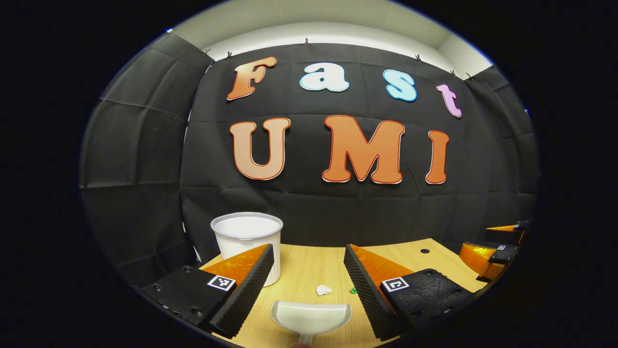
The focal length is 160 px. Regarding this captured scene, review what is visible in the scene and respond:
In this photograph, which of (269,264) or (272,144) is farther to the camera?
(272,144)

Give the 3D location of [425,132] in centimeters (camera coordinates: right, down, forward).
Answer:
(53.2, -22.5, 52.6)

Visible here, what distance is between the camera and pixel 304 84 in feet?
1.844

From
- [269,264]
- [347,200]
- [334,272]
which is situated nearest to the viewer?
[269,264]

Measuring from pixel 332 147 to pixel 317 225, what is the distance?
36.6 cm

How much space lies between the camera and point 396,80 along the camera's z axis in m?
0.524

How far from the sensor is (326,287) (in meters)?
0.326

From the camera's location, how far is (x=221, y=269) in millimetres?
75

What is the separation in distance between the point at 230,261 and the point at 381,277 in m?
0.107

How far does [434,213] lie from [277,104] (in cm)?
95.5

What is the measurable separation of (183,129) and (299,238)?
916 millimetres

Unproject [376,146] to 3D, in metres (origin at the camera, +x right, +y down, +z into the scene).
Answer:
(0.268, -0.132, 0.557)

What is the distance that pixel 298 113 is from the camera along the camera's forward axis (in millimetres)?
579

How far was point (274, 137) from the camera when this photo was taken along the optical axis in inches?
23.58

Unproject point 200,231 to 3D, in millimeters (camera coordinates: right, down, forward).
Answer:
(-618, 361, 674)

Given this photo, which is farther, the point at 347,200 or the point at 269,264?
the point at 347,200

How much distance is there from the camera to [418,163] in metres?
0.541

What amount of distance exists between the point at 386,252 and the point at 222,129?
989mm

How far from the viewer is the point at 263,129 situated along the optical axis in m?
0.609

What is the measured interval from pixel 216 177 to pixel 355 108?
72.0 centimetres

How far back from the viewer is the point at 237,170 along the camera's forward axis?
2.105ft

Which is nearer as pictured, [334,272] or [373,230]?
[334,272]

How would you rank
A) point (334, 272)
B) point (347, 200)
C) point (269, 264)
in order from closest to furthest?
1. point (269, 264)
2. point (334, 272)
3. point (347, 200)
